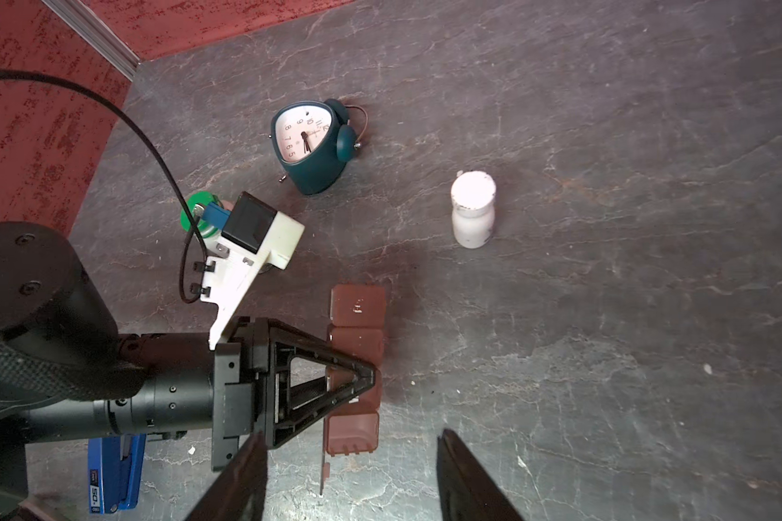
Question: Suppose the camera were aimed squarely at the blue-green clock. Which way, left or right, should it pan to center the small white bottle at (475, 185)? Format: JSON
Answer: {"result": "right"}

Question: After rotating this photo by 180 degrees, is the small white bottle at (475, 185) to the right or left of the blue-green clock? Format: JSON
Answer: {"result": "left"}

